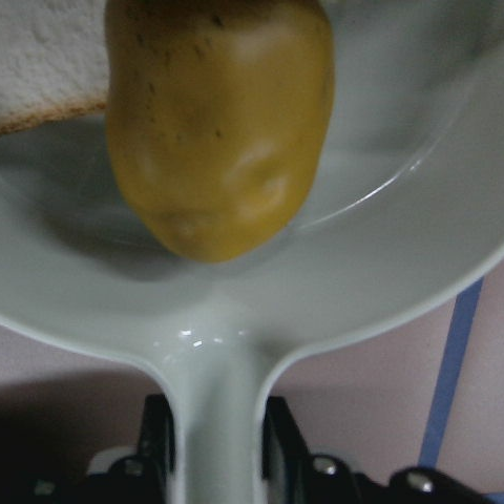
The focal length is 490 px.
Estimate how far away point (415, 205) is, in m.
0.164
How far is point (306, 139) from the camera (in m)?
0.128
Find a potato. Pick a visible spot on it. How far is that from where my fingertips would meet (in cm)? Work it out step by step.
Where the fingertips would meet: pixel (216, 427), depth ≈ 16.0 cm
Potato: pixel (221, 125), depth ≈ 11.7 cm
Forward = object depth - fingertip depth = 11.7 - 16.0 = -4.3 cm
Right of the fingertips ≈ -0.2 cm
Down from the fingertips ≈ -8.8 cm
Distance = √(forward² + right² + down²) = √((-4.3)² + (-0.2)² + (-8.8)²) = 9.8 cm
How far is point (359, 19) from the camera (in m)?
0.164
